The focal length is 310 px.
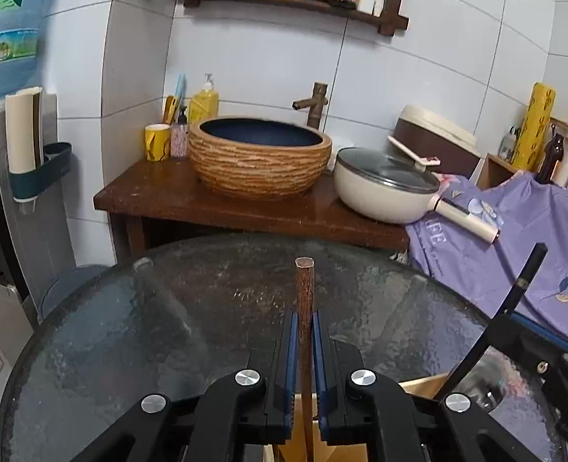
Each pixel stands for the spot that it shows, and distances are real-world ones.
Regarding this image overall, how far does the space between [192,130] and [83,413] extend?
0.643 metres

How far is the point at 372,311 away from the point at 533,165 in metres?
0.931

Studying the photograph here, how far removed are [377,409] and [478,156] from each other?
1.017 meters

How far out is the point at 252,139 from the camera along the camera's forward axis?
91.4 cm

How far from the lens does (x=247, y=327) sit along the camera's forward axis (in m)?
0.398

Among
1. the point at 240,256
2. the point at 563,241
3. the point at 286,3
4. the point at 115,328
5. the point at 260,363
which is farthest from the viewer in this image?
the point at 286,3

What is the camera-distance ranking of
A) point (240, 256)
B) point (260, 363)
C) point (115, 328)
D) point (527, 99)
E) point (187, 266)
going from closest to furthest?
point (260, 363) < point (115, 328) < point (187, 266) < point (240, 256) < point (527, 99)

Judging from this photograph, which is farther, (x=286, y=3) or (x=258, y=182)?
(x=286, y=3)

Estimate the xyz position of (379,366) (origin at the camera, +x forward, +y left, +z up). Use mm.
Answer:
(367, -127, -182)

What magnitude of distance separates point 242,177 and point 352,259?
298 millimetres

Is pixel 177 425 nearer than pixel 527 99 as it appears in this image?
Yes

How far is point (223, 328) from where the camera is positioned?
1.285ft

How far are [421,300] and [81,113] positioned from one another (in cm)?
87.5

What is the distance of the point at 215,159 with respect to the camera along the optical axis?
0.662 meters

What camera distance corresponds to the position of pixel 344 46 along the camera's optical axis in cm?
87.2

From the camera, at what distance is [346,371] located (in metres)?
0.081

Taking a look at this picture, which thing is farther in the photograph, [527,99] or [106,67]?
[527,99]

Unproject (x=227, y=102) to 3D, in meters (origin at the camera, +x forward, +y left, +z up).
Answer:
(0.976, 0.198, 0.443)

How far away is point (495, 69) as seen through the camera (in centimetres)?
84.7

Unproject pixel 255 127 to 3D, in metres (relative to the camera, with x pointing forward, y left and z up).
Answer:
(0.914, 0.093, 0.323)

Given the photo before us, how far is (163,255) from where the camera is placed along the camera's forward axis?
1.655ft

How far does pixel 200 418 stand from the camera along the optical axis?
0.061 m

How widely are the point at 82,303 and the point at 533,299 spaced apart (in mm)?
924
